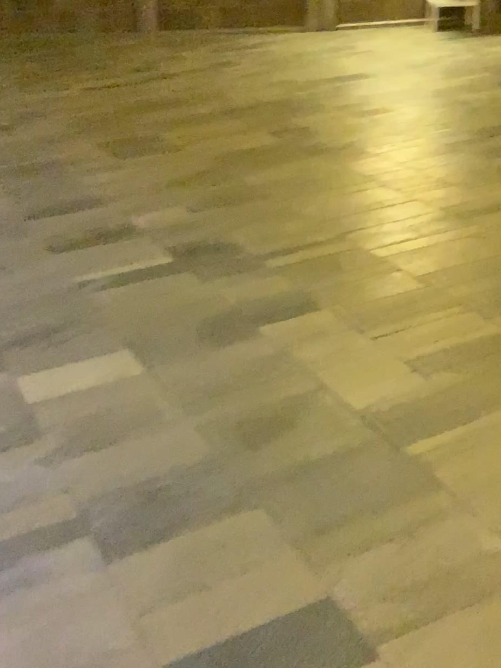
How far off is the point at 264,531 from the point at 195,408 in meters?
0.63

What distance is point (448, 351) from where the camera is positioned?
2.92 meters

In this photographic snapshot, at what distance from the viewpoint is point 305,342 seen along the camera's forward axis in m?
3.04

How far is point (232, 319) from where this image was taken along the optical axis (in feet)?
10.6

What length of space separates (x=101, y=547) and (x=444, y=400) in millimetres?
1141

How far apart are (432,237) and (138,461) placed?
6.59 ft

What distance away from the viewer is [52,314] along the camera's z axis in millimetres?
3334

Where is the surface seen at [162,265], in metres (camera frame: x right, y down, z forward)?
(-0.38, -0.29, 3.73)

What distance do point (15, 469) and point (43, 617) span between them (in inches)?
23.5

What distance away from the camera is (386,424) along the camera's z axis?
8.37ft

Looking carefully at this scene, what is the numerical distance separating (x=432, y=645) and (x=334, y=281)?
1922 millimetres

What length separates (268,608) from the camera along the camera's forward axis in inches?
74.7

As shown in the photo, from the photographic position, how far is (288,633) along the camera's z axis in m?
1.83

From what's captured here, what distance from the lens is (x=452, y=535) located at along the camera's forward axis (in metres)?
2.08

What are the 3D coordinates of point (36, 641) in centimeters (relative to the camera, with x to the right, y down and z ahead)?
(-45, 65, 184)

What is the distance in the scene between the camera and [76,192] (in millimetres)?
4769

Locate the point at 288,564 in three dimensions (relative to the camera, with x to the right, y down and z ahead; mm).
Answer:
(90, 535, 2018)
